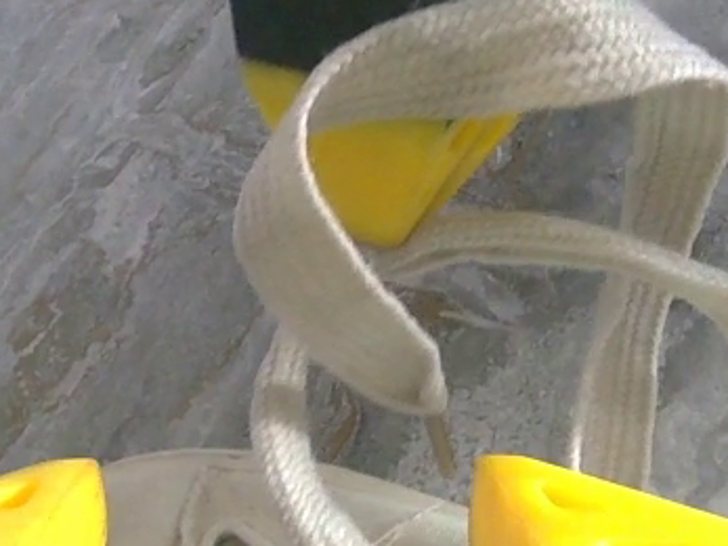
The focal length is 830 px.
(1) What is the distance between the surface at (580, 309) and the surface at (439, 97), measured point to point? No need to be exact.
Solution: roughly 0.15 m
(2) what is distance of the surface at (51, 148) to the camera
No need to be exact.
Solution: roughly 0.35 m
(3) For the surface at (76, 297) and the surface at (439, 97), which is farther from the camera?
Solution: the surface at (76, 297)
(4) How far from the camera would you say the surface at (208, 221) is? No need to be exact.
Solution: roughly 0.30 m
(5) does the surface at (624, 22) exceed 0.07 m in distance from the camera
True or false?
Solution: true
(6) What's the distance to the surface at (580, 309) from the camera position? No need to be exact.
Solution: roughly 0.25 m
